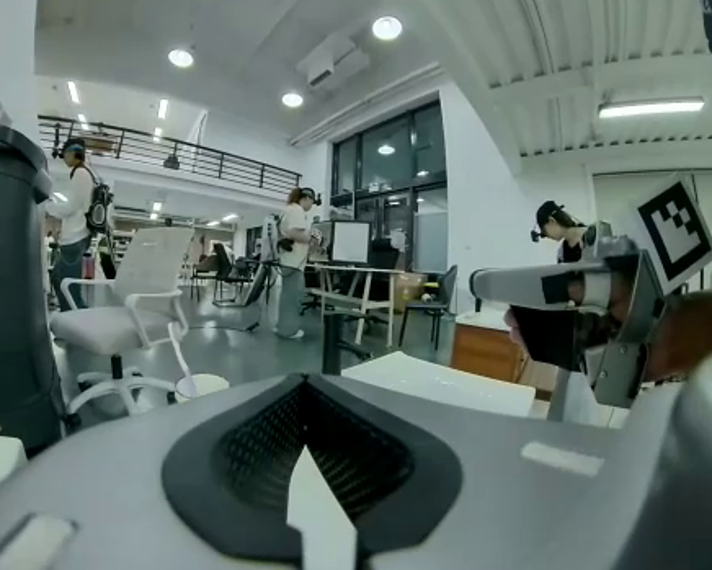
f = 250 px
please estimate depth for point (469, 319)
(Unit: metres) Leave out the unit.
1.49
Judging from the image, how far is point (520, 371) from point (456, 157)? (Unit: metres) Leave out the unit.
3.95
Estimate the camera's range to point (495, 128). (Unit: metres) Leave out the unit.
2.30
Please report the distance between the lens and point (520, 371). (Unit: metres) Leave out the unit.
1.32
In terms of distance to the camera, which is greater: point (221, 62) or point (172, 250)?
point (221, 62)
